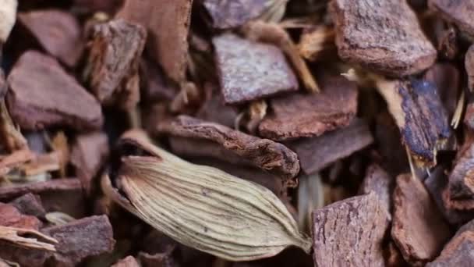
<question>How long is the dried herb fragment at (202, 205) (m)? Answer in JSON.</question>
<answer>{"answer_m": 0.015}</answer>
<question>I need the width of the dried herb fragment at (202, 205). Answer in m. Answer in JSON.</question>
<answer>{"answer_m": 0.006}</answer>
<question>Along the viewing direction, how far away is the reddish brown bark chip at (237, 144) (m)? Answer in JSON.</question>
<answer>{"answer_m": 0.063}</answer>
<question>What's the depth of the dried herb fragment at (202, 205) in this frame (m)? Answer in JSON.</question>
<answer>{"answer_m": 0.064}</answer>
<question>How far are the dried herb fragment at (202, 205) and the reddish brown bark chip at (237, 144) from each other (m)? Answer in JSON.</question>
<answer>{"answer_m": 0.005}</answer>
